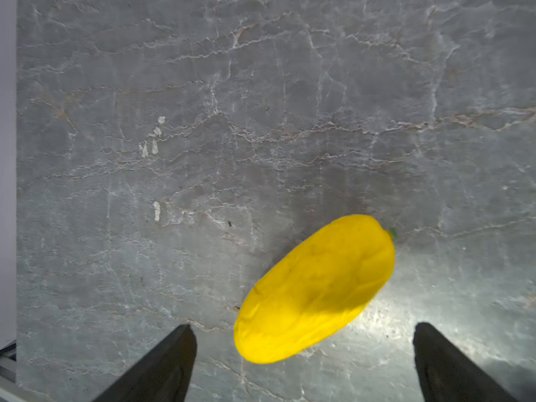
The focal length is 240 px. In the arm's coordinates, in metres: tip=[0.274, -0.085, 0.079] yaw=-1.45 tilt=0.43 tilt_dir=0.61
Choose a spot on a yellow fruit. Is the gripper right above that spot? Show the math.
Yellow fruit: pixel (321, 285)
Where the gripper would land: (305, 306)
Error right in the picture ~ 0.009 m
Error up in the picture ~ 0.012 m
Picture right, in the arm's axes = (cos(yaw), sin(yaw)) = (cos(-1.45), sin(-1.45)) = (0.121, -0.993)
Picture up, in the arm's axes = (-sin(yaw), cos(yaw)) = (0.993, 0.121)
Move = error right * picture right + error up * picture up = 0.009 * (0.121, -0.993) + 0.012 * (0.993, 0.121) = (0.013, -0.007) m
Target = tip + move = (0.274, -0.085) + (0.013, -0.007) = (0.287, -0.092) m
Distance to move = sqrt(0.013**2 + (-0.007)**2) = 0.015 m
Lined up (within 0.02 m)? 0.015 < 0.02, so yes
